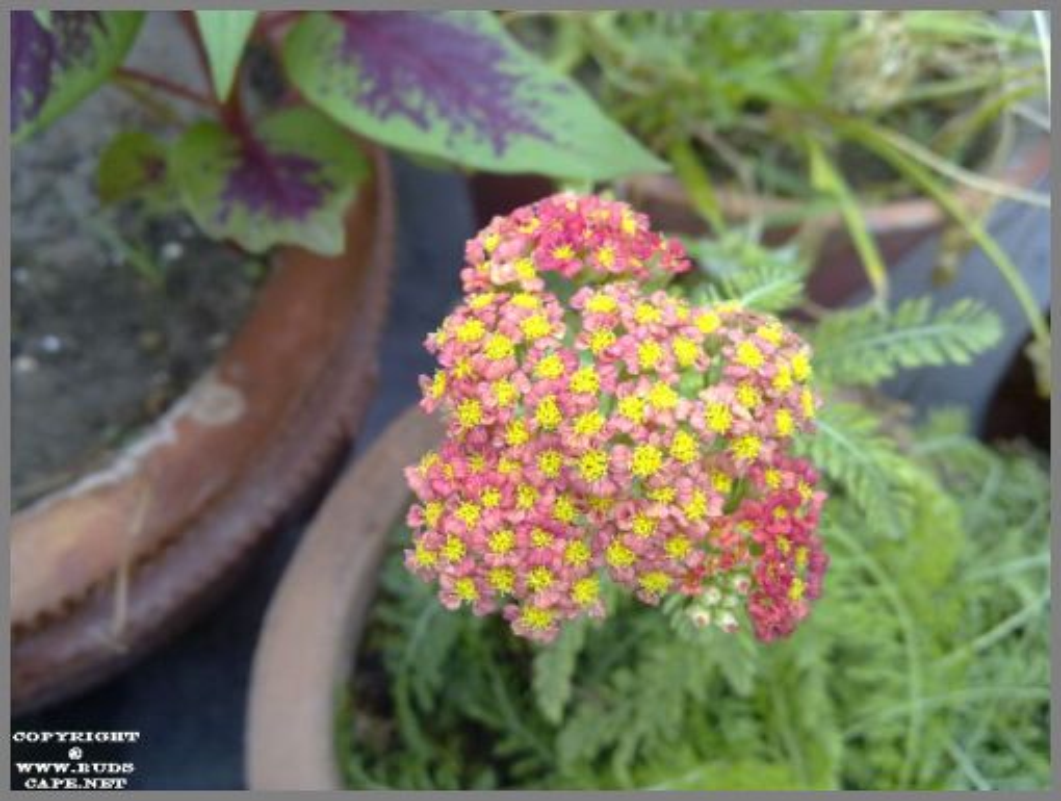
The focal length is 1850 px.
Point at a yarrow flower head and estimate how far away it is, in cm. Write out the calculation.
Pixel: (610, 435)
Endpoints: (469, 244), (777, 635)
Size in pixels = √((777 − 469)² + (635 − 244)²) = 498 px
Actual size ≈ 8.6 cm
Distance = focal length × actual size ÷ size in pixels = 1850 × 8.6 ÷ 498 = 31.9 cm
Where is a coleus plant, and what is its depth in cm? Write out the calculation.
Pixel: (317, 117)
Endpoints: (11, 98), (660, 167)
Size in pixels = √((660 − 11)² + (167 − 98)²) = 653 px
Actual size ≈ 15.0 cm
Distance = focal length × actual size ÷ size in pixels = 1850 × 15.0 ÷ 653 = 42.5 cm
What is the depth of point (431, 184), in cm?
60.1
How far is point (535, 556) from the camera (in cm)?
31.2
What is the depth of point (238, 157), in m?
0.445
